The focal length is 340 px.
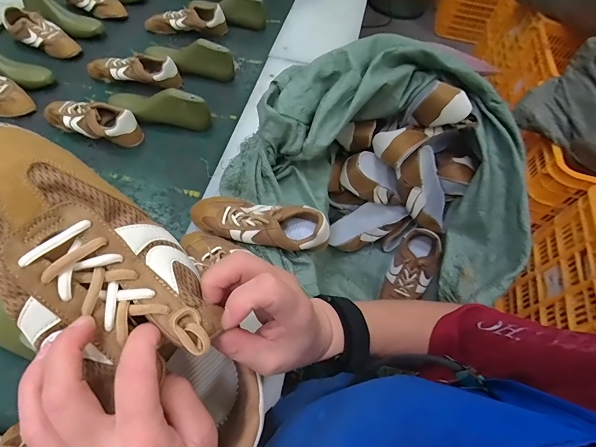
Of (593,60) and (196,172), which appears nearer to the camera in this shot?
(196,172)

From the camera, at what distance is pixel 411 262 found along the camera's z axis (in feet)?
2.93

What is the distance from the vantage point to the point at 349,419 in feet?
0.75

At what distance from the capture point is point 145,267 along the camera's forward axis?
20.4cm

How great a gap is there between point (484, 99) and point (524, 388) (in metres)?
0.70

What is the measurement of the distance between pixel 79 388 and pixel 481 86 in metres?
0.85

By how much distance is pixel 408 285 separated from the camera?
0.89m

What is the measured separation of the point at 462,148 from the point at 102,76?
978 mm

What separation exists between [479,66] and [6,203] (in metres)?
1.90

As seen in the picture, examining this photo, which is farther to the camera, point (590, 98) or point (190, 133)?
point (590, 98)

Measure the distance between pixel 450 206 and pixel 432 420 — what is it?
824 millimetres

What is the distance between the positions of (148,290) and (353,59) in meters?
0.61

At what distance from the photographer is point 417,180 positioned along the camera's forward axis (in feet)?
2.68

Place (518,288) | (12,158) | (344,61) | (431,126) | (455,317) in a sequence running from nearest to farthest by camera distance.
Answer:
(12,158), (455,317), (344,61), (431,126), (518,288)

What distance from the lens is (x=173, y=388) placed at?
0.19 metres

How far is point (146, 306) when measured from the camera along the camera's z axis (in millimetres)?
192

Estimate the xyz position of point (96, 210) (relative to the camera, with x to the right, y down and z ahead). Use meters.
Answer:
(-0.125, -0.008, 0.199)

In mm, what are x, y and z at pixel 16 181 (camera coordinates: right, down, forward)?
(-157, -24, 175)

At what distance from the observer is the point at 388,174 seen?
0.83 meters

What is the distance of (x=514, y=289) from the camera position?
1096 mm

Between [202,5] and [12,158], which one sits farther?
[202,5]

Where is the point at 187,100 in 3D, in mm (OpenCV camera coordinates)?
(-268, -298, 800)

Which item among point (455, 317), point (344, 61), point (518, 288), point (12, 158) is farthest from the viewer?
point (518, 288)
